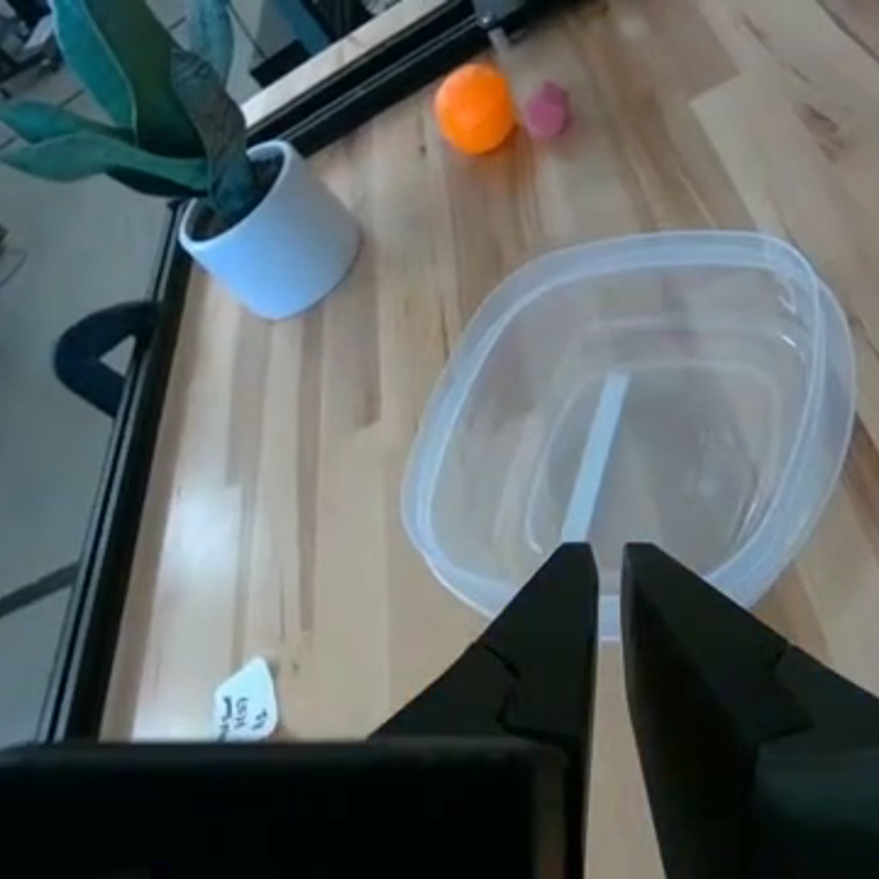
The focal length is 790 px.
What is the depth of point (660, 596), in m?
0.09
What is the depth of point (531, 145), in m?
0.51
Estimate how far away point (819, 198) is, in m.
0.37
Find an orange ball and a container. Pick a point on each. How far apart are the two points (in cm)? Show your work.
Orange ball: pixel (474, 108), depth ≈ 50.3 cm
Container: pixel (636, 418), depth ≈ 34.6 cm
Offset across the image ≈ 22.1 cm
Depth offset = 50.3 - 34.6 = 15.7 cm
Straight-line distance = √(offset across the image² + depth offset²) = √(22.1² + 15.7²) = 27.1 cm
